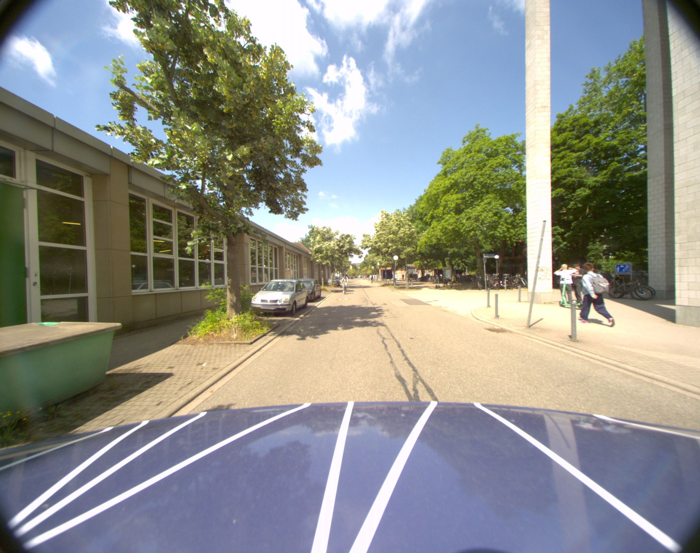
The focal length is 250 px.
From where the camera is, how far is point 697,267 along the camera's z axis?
5.94 metres

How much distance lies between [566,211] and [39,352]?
2754 cm

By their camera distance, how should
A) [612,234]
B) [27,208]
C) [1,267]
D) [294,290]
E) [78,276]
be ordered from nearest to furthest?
[1,267] < [27,208] < [78,276] < [294,290] < [612,234]

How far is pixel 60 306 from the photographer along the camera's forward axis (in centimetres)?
664

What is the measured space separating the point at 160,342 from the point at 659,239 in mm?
19875

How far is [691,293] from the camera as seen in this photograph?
606cm

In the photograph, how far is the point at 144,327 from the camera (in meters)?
7.68

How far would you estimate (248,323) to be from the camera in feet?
21.1

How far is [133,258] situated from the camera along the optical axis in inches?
296

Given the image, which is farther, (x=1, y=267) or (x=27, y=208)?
(x=27, y=208)

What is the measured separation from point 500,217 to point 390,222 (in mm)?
11050

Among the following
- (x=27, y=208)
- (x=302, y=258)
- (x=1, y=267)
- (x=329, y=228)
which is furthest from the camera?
(x=329, y=228)

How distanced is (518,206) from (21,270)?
24.5 m

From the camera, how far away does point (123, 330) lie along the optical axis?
658 cm

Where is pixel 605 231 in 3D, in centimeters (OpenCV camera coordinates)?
(2071, -394, 2008)

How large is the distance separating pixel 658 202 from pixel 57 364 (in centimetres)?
1973

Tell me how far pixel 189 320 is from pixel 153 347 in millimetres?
4103

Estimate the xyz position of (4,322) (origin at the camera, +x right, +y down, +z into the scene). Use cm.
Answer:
(-663, 82, 470)

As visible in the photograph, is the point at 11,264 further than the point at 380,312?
No

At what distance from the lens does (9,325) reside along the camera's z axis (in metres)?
4.77

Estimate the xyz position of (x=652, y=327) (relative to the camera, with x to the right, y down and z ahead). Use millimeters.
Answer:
(7929, 1271, 6474)

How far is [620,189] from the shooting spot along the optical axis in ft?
61.1

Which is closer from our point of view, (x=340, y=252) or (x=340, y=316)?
(x=340, y=316)
